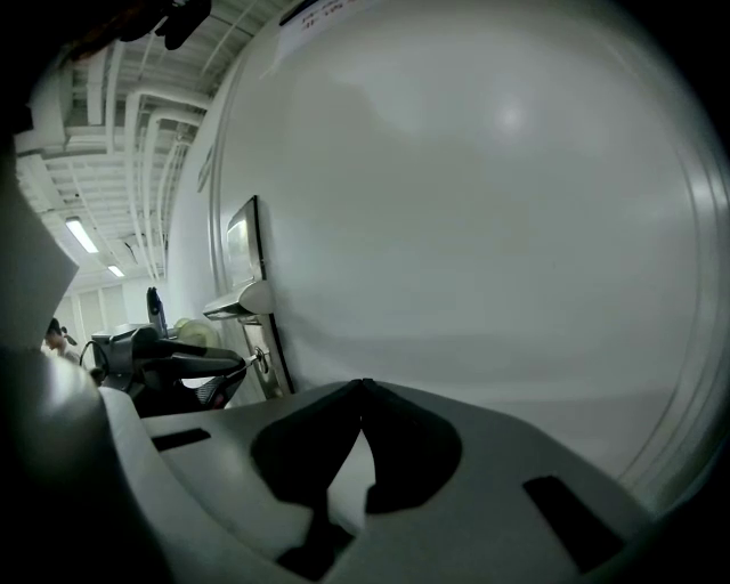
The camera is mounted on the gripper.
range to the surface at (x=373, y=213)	109 millimeters
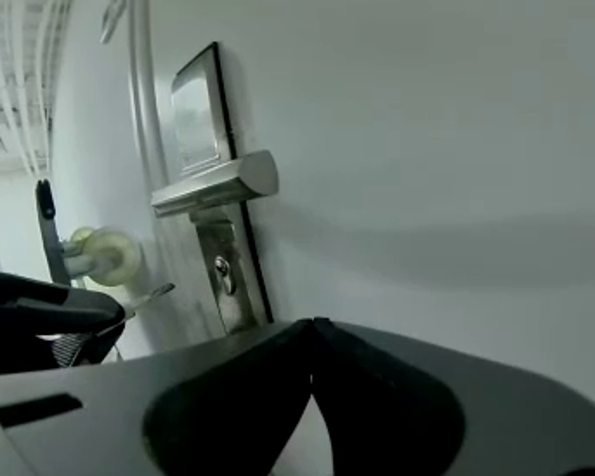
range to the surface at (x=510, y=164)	94 millimeters
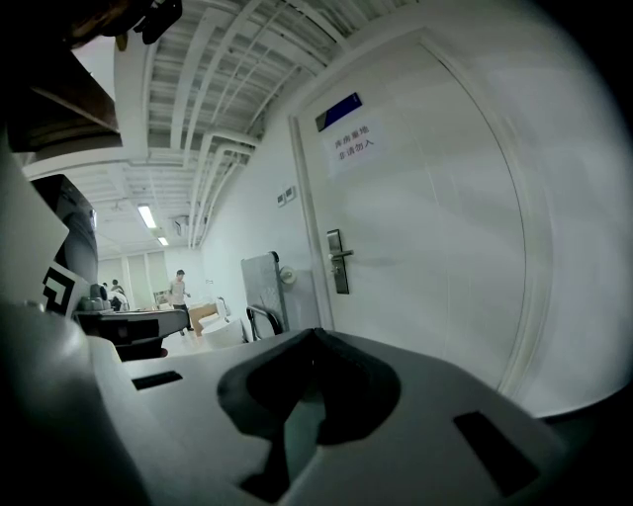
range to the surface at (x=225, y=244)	2246 millimeters
